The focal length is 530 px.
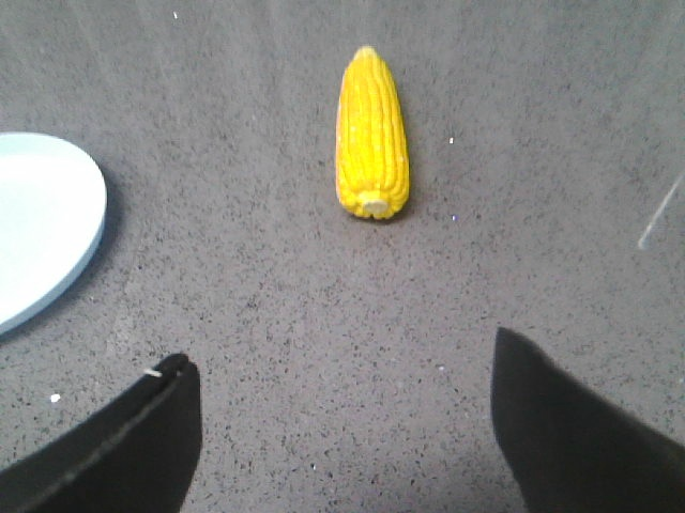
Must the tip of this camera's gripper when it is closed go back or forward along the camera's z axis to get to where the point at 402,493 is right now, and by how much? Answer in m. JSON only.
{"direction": "forward", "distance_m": 0.149}

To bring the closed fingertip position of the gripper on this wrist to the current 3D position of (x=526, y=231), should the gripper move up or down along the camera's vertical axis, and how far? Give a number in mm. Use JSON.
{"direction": "up", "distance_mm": 41}

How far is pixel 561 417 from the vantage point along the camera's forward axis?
0.09m

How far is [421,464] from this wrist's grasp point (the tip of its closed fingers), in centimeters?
18.1

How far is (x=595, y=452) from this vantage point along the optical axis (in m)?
0.08

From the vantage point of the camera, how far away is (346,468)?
0.898 ft

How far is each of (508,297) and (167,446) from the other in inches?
10.70

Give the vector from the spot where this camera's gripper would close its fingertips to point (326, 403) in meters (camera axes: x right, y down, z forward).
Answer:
(-0.010, 0.057, 0.178)

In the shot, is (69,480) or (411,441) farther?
(411,441)

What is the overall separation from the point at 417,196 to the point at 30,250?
0.883 ft

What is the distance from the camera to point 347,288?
1.111 feet

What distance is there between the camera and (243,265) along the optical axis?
352 millimetres

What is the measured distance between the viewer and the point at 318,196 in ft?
1.27

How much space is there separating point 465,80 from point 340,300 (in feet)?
0.81

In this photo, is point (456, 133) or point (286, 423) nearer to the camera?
point (286, 423)

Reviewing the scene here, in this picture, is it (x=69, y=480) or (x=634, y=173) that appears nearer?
(x=69, y=480)

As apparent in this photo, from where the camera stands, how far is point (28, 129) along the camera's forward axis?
1.436 feet

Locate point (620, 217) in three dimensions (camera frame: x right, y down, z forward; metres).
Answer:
(0.194, -0.018, 0.366)

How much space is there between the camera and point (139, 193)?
0.39 metres

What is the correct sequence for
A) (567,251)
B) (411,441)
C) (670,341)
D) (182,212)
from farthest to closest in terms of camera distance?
(182,212) → (567,251) → (670,341) → (411,441)

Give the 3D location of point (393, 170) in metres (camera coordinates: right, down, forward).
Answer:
(0.036, -0.048, 0.345)

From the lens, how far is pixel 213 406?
0.968 ft

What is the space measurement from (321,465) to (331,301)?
0.320 feet

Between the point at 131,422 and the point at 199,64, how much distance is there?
1.502 feet

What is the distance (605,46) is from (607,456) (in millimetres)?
509

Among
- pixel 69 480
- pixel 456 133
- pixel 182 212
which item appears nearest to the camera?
pixel 69 480

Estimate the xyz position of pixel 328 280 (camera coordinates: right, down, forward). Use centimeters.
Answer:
(-0.7, 2.4, 34.3)
